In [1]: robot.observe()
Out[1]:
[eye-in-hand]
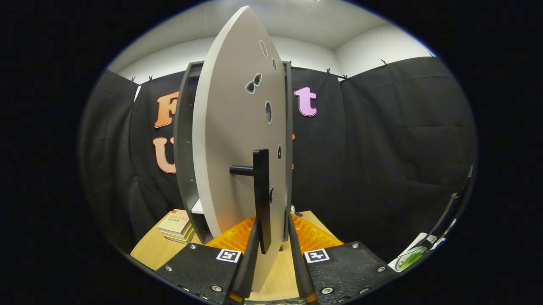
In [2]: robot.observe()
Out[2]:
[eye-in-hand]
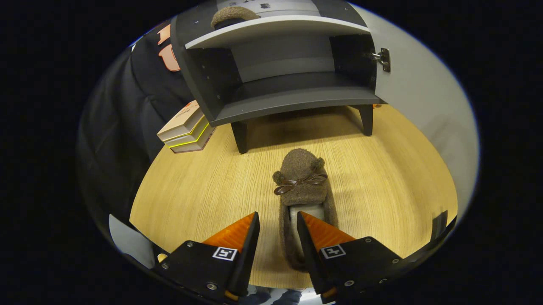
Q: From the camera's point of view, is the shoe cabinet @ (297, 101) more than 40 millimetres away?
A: yes
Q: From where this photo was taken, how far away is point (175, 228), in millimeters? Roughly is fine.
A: 60 millimetres, roughly.
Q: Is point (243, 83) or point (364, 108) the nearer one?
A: That's point (364, 108).
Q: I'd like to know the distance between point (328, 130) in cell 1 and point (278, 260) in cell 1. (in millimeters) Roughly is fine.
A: I'd say 289 millimetres.
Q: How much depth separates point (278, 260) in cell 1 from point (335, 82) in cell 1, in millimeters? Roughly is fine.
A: Approximately 160 millimetres.
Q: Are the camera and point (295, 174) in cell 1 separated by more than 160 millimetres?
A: yes
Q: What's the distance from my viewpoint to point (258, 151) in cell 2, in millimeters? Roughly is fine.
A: Roughly 88 millimetres.
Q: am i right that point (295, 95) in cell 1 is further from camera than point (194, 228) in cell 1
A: yes
